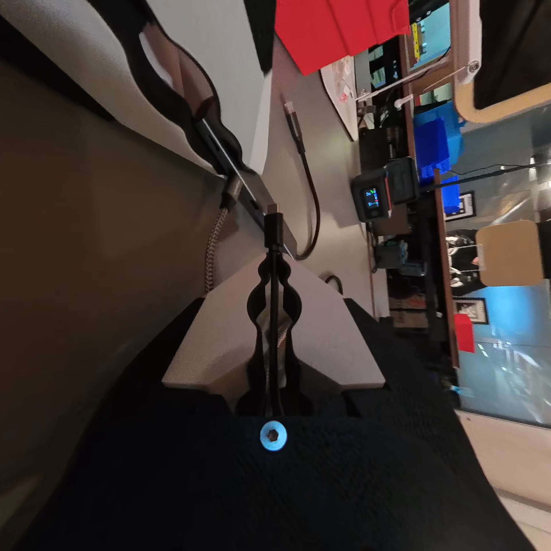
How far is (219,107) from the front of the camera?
0.091 m

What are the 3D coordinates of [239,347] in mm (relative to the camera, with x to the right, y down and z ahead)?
(-12, 23, 75)

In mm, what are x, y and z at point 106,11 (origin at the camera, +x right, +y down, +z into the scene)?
(-47, -74, 65)

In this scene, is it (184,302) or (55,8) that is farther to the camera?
(184,302)

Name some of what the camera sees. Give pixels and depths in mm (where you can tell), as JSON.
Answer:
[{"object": "lit screen", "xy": [373, 198], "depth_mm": 378}, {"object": "red folder", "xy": [337, 29], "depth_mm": 208}, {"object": "loose plug", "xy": [290, 112], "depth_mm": 218}, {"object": "hub", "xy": [253, 198], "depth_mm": 143}, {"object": "thin black usb-c cable", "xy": [273, 301]}]

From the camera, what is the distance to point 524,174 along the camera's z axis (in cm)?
280.0

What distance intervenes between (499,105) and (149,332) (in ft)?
1.689

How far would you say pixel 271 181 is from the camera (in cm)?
19.6

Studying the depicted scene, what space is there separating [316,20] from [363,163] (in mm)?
387

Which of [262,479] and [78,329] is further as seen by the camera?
[78,329]

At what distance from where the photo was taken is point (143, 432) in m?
0.054

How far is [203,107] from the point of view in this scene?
0.109m

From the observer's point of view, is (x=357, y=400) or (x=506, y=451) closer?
(x=357, y=400)

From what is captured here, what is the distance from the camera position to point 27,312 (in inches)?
2.93

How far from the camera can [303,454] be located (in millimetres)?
47

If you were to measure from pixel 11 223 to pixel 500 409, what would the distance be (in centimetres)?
447.4

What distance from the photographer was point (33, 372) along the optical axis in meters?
0.075

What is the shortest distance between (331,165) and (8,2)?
30.7cm
